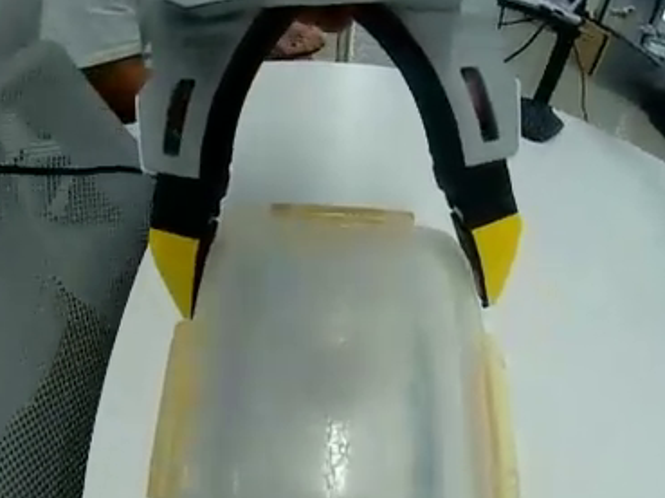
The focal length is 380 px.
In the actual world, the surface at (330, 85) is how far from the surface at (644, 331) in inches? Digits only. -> 15.6
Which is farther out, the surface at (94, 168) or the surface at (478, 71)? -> surface at (94, 168)
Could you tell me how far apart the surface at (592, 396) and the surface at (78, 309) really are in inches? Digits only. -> 13.7
